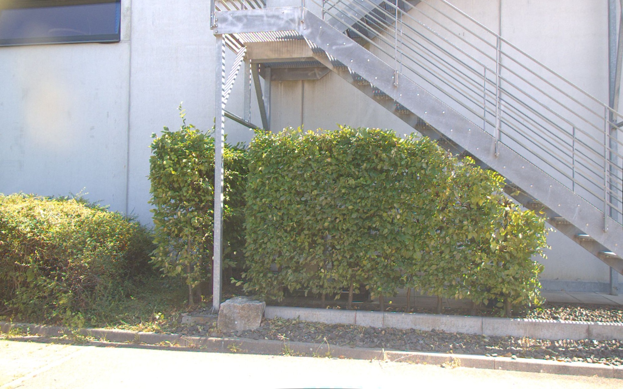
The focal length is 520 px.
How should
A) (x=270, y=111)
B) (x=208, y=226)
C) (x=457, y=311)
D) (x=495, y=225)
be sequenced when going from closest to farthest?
(x=495, y=225) → (x=457, y=311) → (x=208, y=226) → (x=270, y=111)

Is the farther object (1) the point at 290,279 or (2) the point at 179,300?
(2) the point at 179,300

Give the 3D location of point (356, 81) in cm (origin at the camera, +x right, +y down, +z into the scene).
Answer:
(50, -131, 655)

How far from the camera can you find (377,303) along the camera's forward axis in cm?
605

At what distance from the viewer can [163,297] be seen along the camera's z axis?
20.3 ft

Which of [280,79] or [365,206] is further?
[280,79]

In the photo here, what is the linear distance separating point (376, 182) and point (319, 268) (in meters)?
1.24

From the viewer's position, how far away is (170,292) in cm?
656

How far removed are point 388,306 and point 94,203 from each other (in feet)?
14.4

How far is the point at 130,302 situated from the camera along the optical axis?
6.09m

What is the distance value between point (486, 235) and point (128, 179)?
5.77m

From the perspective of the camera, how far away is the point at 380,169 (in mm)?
5463

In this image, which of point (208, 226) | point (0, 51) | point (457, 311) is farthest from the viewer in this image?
point (0, 51)

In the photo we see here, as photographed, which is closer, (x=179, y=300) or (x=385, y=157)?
(x=385, y=157)

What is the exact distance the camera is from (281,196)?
565 cm

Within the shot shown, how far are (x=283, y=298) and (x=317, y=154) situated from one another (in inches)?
70.9

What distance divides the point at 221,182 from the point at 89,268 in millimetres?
1788

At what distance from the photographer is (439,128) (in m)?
5.64

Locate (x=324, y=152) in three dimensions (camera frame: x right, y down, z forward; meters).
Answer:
(0.09, -0.41, 5.70)

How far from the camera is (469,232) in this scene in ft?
17.4

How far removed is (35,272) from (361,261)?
3653mm

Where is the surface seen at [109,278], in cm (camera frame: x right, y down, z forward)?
(-239, 96, 605)

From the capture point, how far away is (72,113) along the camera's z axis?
28.4ft
